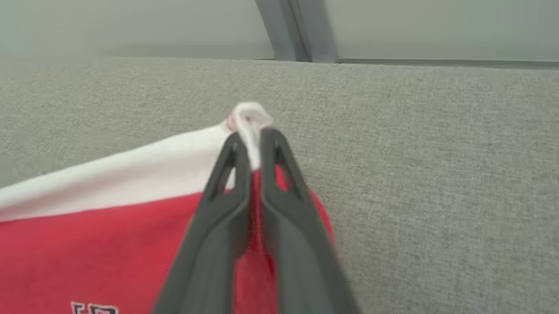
<question>how far away is the surface at column 100, row 14 from the camera in this shot
(Unit: m)</question>
<answer>From where the picture was taken, the surface at column 100, row 14 is about 0.735 m away.</answer>
<question>What's the z-distance of the surface at column 186, row 20 from the camera (m)?</question>
<answer>The range from the camera to the surface at column 186, row 20 is 0.682 m.</answer>
<question>How much is the distance from the surface at column 512, row 232 to the surface at column 398, row 264 (m)?</question>
<answer>The surface at column 512, row 232 and the surface at column 398, row 264 are 0.050 m apart.</answer>
<question>Estimate the distance that separates the surface at column 72, row 188 and the surface at column 492, row 131. (Unit: m)</question>
<answer>The distance from the surface at column 72, row 188 to the surface at column 492, row 131 is 0.219 m.</answer>
<question>is the camera less than 0.1 m away from the surface at column 398, row 264
True or false?</question>
<answer>False</answer>
<question>The surface at column 145, row 134 vs the surface at column 492, row 131: is the first one nearer the camera? True or false?</question>
<answer>False</answer>
